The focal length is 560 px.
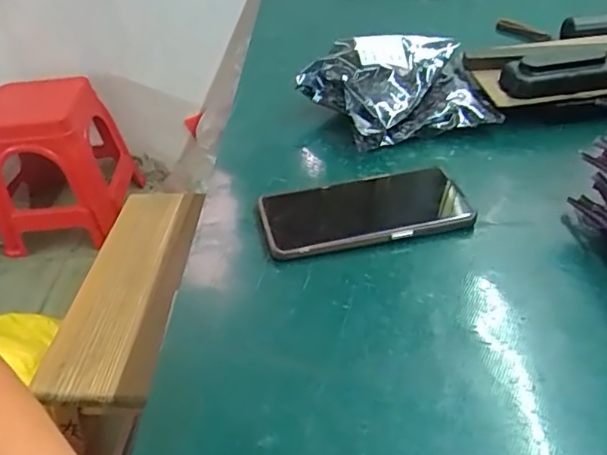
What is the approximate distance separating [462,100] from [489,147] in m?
0.050

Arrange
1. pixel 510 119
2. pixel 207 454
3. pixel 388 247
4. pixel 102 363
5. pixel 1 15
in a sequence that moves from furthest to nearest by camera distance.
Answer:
pixel 1 15 > pixel 102 363 > pixel 510 119 > pixel 388 247 > pixel 207 454

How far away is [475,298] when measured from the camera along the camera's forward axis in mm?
381

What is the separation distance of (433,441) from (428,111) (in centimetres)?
31.7

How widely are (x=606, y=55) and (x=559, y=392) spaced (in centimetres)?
34.8

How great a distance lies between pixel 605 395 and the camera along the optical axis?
1.061ft

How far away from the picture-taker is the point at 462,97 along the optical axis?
1.736ft

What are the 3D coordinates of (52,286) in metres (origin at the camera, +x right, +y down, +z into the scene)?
(-0.670, 0.158, 1.490)

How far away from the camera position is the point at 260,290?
398mm

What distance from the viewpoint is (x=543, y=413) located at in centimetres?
31.8

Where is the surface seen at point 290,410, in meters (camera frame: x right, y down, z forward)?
(-0.007, 0.105, 0.322)

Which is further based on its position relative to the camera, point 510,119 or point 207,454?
point 510,119

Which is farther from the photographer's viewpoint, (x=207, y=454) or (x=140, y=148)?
(x=140, y=148)

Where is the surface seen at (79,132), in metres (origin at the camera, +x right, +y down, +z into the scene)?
(-0.556, -0.236, 1.389)

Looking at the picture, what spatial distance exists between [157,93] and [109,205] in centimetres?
33.2

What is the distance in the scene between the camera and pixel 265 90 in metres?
0.634

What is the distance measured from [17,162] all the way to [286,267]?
4.542 ft

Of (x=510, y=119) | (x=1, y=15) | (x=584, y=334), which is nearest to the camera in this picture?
(x=584, y=334)

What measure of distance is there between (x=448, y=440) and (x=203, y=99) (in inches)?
51.23

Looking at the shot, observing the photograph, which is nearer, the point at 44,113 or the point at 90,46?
the point at 44,113

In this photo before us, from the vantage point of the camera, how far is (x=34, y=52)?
1506 mm

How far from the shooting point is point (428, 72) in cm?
54.5

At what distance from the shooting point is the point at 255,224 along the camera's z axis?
0.448 m
